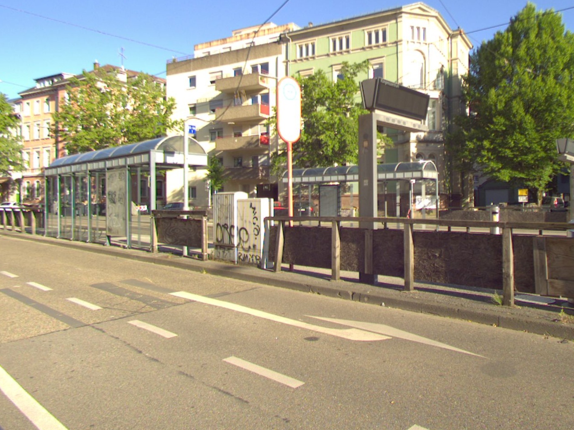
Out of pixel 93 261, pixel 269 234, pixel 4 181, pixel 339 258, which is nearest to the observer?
pixel 339 258

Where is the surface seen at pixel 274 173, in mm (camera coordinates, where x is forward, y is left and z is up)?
(41365, 1023, 3725)

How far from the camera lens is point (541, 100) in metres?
26.0

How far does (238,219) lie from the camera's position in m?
9.38

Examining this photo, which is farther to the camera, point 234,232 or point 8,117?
point 8,117

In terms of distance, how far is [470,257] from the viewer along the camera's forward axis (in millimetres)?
5703

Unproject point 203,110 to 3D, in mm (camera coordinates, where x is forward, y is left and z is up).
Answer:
(46138, 8245, 10234)

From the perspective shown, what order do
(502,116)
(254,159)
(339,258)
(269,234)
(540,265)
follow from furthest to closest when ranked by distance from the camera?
(254,159), (502,116), (269,234), (339,258), (540,265)

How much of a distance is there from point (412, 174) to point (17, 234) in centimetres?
1701

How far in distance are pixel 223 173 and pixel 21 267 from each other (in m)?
32.2

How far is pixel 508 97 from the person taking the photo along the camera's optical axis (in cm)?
2772

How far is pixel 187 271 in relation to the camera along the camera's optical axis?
31.5 feet

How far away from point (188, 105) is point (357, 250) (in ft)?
142

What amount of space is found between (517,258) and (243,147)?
3744 cm

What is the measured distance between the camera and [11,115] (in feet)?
199

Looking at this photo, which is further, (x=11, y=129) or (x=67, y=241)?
(x=11, y=129)

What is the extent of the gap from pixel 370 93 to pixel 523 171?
91.9 feet

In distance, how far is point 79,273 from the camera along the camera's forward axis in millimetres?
9820

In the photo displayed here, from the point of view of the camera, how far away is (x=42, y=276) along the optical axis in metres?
9.58

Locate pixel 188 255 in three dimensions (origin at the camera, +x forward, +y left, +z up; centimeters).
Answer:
(1106, 229, -92)

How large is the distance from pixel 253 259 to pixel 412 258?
3750 mm

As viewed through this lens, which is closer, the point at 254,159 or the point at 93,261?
the point at 93,261

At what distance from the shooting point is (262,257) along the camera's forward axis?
29.0 feet
